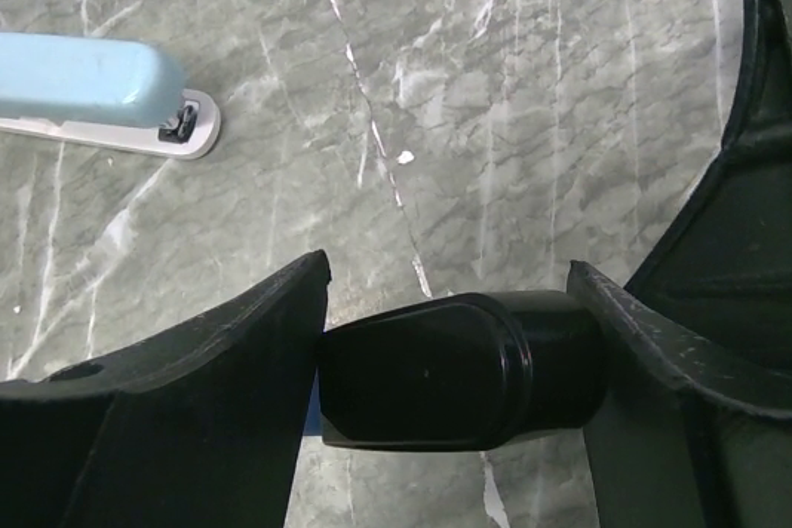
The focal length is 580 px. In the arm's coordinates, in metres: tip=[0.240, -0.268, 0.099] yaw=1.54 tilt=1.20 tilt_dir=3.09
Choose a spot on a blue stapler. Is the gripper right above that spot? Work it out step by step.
Blue stapler: at (86, 91)
Where the gripper would land: (444, 314)
Offset right in the image ≈ -0.128 m
Offset up in the image ≈ 0.068 m
Image right, in the arm's axes = (cos(yaw), sin(yaw)) = (cos(1.54), sin(1.54)) = (0.031, 1.000)
Image up, in the arm's axes = (-sin(yaw), cos(yaw)) = (-1.000, 0.031)
Move = offset right × image right + offset up × image up = -0.128 × (0.031, 1.000) + 0.068 × (-1.000, 0.031) = (-0.072, -0.126) m
Goal = tip + move = (0.240, -0.268) + (-0.072, -0.126) = (0.168, -0.394) m
Distance to move = √((-0.072)² + (-0.126)²) = 0.145 m
Lined up (within 0.02 m)? 0.145 ≥ 0.02, so no
